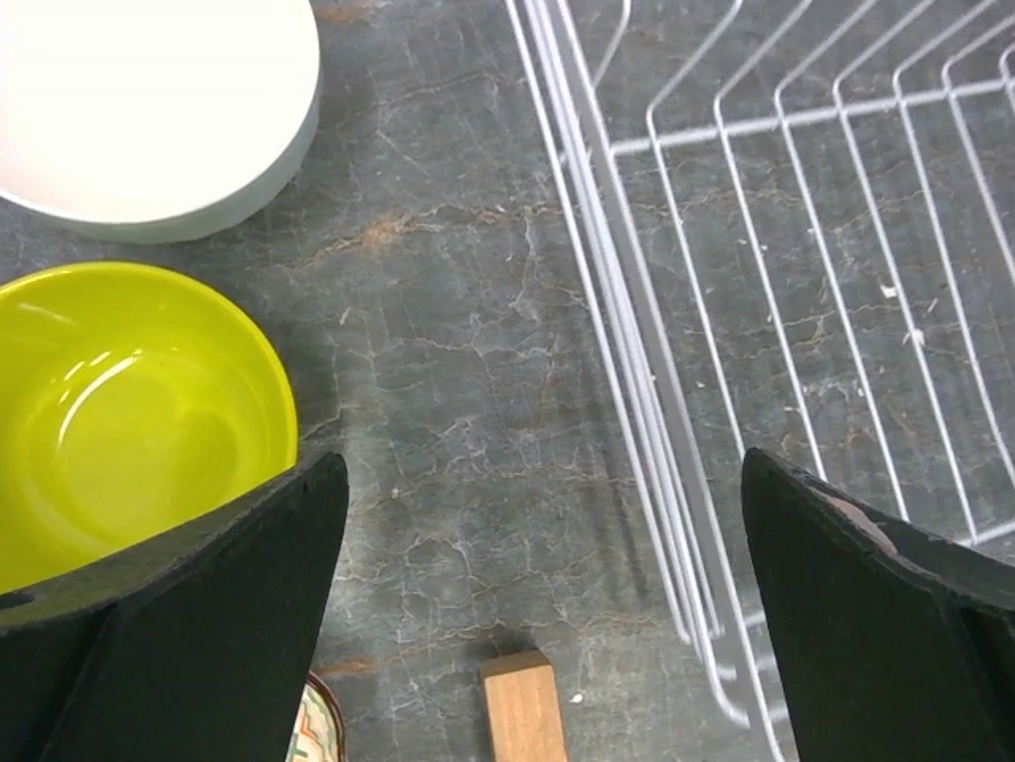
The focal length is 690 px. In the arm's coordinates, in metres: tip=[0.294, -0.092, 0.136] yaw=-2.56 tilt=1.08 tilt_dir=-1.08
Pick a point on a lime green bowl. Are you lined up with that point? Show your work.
Lime green bowl: at (92, 413)
Where the gripper would land if lowered straight down: (489, 491)
Offset right in the image: about -0.141 m
Offset up in the image: about 0.026 m
Image right, in the arm's axes = (cos(yaw), sin(yaw)) = (cos(-2.56), sin(-2.56)) = (-0.836, -0.549)
Image up, in the arm's axes = (-sin(yaw), cos(yaw)) = (0.549, -0.836)
Move = offset right * image right + offset up * image up = -0.141 * (-0.836, -0.549) + 0.026 * (0.549, -0.836) = (0.132, 0.056) m
Target = tip + move = (0.294, -0.092) + (0.132, 0.056) = (0.426, -0.036) m
Distance to move = sqrt(0.132^2 + 0.056^2) = 0.143 m
Lined up (within 0.02 m)? 0.143 >= 0.02, so no
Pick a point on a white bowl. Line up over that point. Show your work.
White bowl: at (121, 110)
Where the gripper would land if lowered straight down: (489, 491)
Offset right in the image: about -0.127 m
Offset up in the image: about 0.122 m
Image right, in the arm's axes = (cos(yaw), sin(yaw)) = (cos(-2.56), sin(-2.56)) = (-0.836, -0.549)
Image up, in the arm's axes = (-sin(yaw), cos(yaw)) = (0.549, -0.836)
Move = offset right * image right + offset up * image up = -0.127 * (-0.836, -0.549) + 0.122 * (0.549, -0.836) = (0.173, -0.032) m
Target = tip + move = (0.294, -0.092) + (0.173, -0.032) = (0.467, -0.124) m
Distance to move = sqrt(0.173^2 + (-0.032)^2) = 0.176 m
Lined up already (within 0.02 m)? 0.176 >= 0.02, so no
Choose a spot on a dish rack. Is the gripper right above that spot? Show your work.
Dish rack: at (887, 197)
Where the gripper would land if lowered straight down: (489, 491)
Offset right in the image: about 0.187 m
Offset up in the image: about 0.138 m
Image right, in the arm's axes = (cos(yaw), sin(yaw)) = (cos(-2.56), sin(-2.56)) = (-0.836, -0.549)
Image up, in the arm's axes = (-sin(yaw), cos(yaw)) = (0.549, -0.836)
Move = offset right * image right + offset up * image up = 0.187 * (-0.836, -0.549) + 0.138 * (0.549, -0.836) = (-0.081, -0.218) m
Target = tip + move = (0.294, -0.092) + (-0.081, -0.218) = (0.213, -0.310) m
Distance to move = sqrt((-0.081)^2 + (-0.218)^2) = 0.233 m
Lined up (within 0.02 m)? 0.233 >= 0.02, so no
